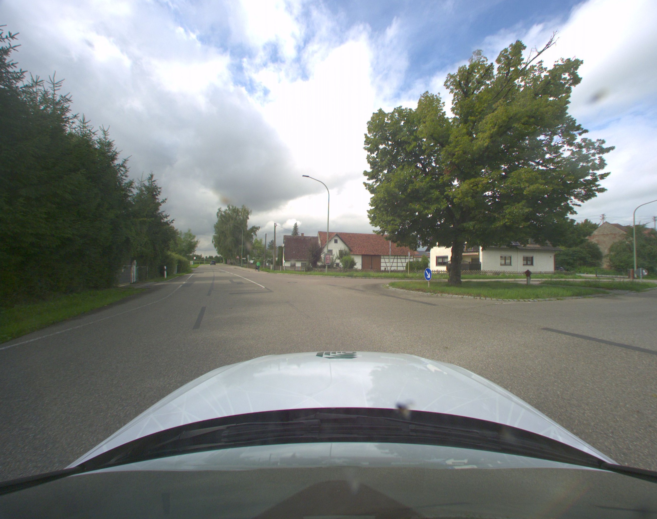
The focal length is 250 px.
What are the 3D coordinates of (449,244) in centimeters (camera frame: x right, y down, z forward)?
(731, -83, 1543)

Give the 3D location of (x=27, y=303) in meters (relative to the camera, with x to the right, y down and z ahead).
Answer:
(-10.45, 1.54, 8.40)

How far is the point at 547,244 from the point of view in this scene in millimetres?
12755

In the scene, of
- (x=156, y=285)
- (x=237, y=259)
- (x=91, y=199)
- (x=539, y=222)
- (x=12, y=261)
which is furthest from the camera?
(x=237, y=259)

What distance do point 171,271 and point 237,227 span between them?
5095 centimetres

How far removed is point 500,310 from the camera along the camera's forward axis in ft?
23.7

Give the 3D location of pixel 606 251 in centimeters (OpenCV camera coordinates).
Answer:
(4414, -111, 3963)

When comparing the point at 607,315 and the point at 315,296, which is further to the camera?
the point at 315,296

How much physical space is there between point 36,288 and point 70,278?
2014 millimetres

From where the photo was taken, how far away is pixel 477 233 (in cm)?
1191

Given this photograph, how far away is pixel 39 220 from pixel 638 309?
1767cm

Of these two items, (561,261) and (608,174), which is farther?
(561,261)

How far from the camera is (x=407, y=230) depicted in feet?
46.1

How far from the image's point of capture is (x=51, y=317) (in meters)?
6.78

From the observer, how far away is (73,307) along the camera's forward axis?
8942 mm

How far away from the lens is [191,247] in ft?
128

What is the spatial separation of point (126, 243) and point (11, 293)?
6981 mm

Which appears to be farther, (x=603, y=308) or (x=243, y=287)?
(x=243, y=287)

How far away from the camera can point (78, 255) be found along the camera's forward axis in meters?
10.3

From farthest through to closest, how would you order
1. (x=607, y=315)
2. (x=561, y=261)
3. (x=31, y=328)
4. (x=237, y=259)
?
(x=237, y=259) → (x=561, y=261) → (x=607, y=315) → (x=31, y=328)

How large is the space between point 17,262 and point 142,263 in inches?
577

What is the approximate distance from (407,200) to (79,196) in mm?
13507

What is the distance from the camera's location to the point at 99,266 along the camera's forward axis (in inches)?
501
